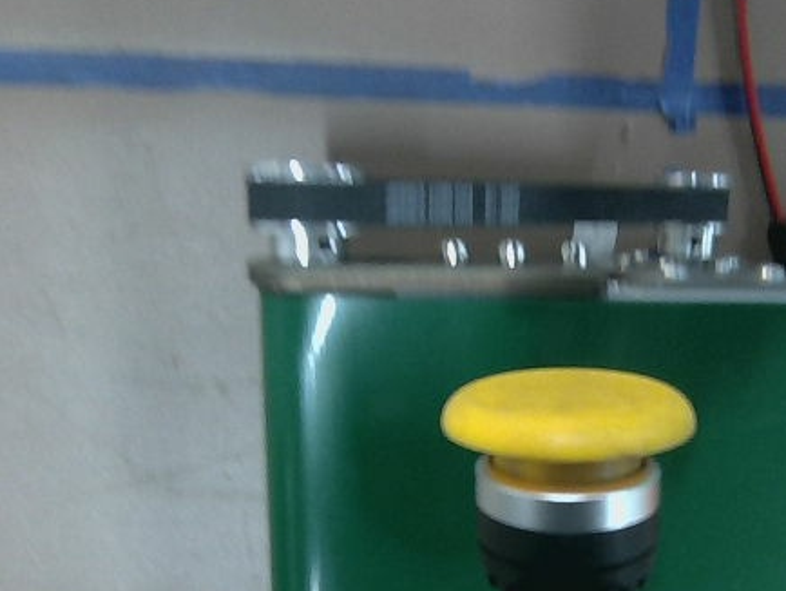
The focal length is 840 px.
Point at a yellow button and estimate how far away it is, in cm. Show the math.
Pixel: (536, 416)
Endpoints: (442, 416), (694, 416)
Apparent size = 694 - 442 = 252 px
Real size ≈ 4.2 cm
Distance from the camera = focal length * real size / apparent size = 840 * 4.2 / 252 = 14.0 cm
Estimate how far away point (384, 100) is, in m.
0.239
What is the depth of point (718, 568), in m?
0.211
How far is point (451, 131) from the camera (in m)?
0.243
